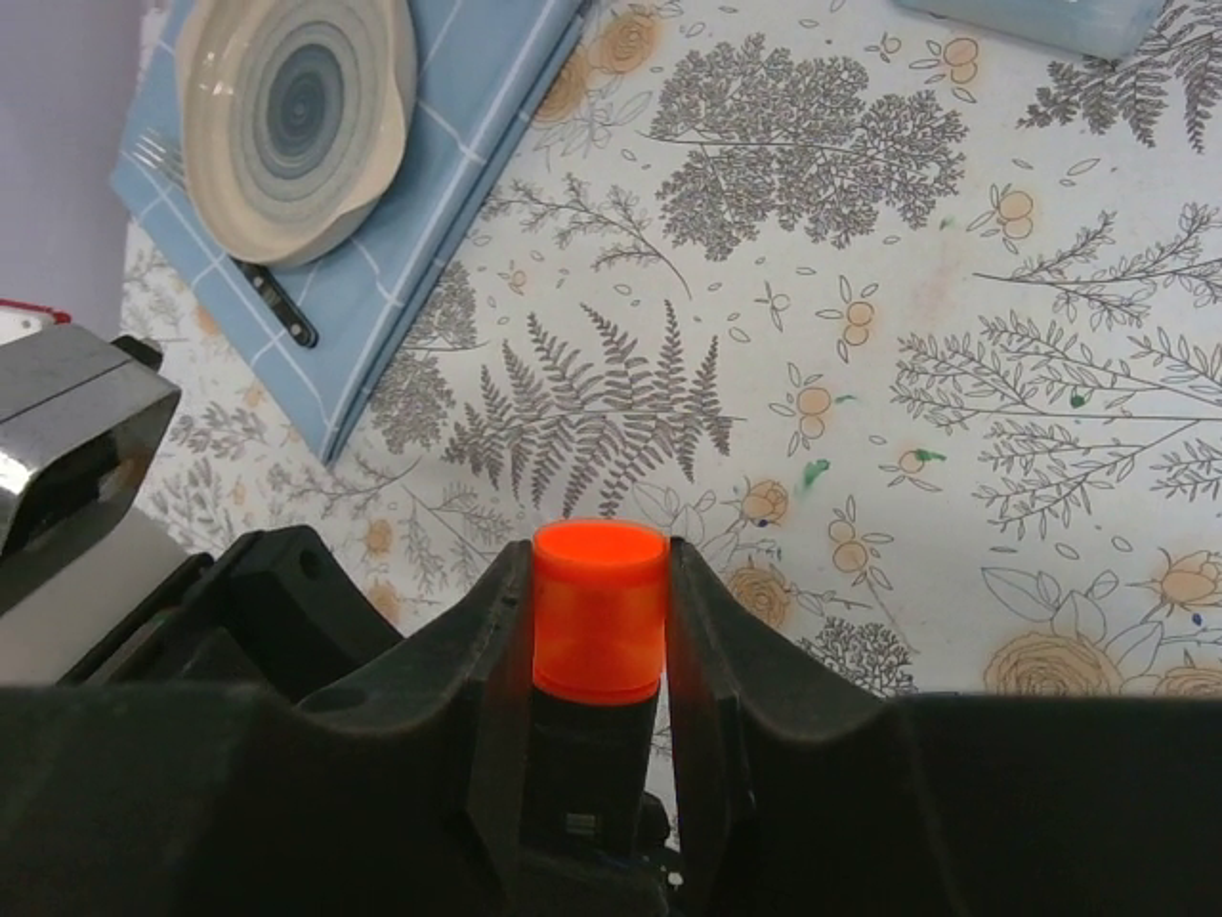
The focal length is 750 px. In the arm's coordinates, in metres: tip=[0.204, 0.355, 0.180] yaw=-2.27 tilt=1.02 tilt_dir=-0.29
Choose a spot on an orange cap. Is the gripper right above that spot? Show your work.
Orange cap: pixel (600, 568)
Where the gripper would land: (604, 563)
Offset right in the picture ~ 0.006 m
Offset up in the picture ~ 0.000 m
Picture right, in the arm's axes = (cos(yaw), sin(yaw)) = (cos(-2.27), sin(-2.27)) = (-0.644, -0.765)
Picture up, in the arm's axes = (-sin(yaw), cos(yaw)) = (0.765, -0.644)
Move = offset right * picture right + offset up * picture up = 0.006 * (-0.644, -0.765) + 0.000 * (0.765, -0.644) = (-0.004, -0.005) m
Goal = tip + move = (0.204, 0.355) + (-0.004, -0.005) = (0.200, 0.350) m
Length of the move = sqrt((-0.004)**2 + (-0.005)**2) = 0.006 m
Lined up (within 0.02 m)? 0.006 < 0.02, so yes
